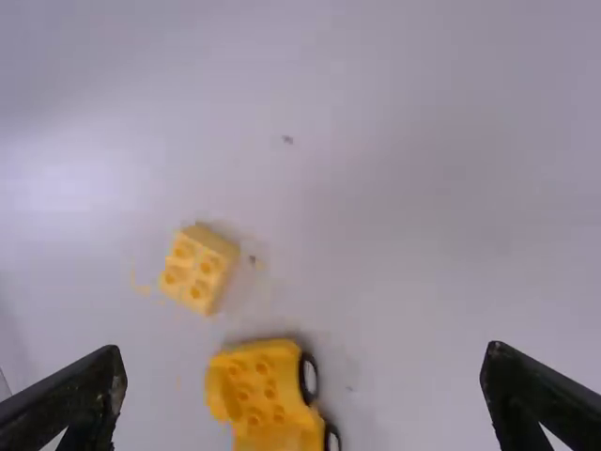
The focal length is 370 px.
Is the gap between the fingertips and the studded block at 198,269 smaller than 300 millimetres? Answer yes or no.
yes
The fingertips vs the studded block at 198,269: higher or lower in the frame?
lower
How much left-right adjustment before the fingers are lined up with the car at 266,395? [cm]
left 2.0
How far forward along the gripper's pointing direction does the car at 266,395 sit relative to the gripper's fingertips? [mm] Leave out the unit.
68
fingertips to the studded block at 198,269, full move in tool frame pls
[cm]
left 5.4, down 2.9, forward 9.2
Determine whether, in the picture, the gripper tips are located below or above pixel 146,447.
above
